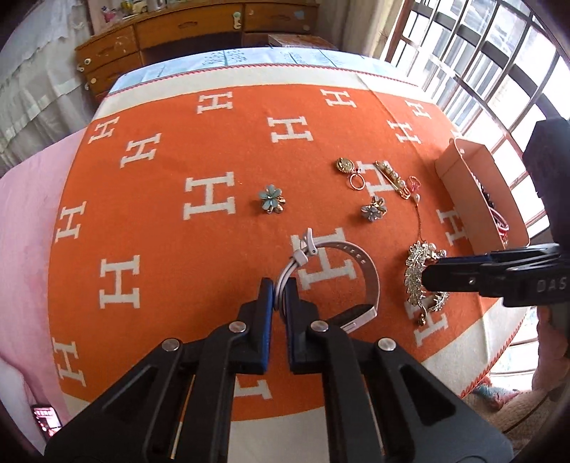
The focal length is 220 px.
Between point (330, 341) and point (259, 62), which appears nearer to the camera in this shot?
point (330, 341)

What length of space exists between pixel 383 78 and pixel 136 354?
0.571 meters

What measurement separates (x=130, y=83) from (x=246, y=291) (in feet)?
1.414

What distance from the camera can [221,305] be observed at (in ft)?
0.487

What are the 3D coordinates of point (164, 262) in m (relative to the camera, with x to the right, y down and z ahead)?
(-0.092, 0.031, 0.157)

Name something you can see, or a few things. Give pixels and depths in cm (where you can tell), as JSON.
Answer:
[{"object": "orange blanket", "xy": [160, 227], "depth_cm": 16.9}, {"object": "wooden desk", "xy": [199, 26]}]

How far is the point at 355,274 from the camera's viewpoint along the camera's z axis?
167 millimetres

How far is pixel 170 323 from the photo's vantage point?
0.138 metres

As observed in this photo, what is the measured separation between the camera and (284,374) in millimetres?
130

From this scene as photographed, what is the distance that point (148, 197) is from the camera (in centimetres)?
18.0

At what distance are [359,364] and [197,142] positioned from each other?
0.773ft

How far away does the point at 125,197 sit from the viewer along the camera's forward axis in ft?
0.584

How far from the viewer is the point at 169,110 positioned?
0.780ft

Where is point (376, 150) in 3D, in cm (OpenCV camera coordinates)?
(11.6, -8.7, 23.3)

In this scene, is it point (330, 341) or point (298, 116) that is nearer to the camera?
point (330, 341)

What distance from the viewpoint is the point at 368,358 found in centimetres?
6.1

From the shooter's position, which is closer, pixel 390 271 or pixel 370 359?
pixel 370 359

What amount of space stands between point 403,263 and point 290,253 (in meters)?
0.106
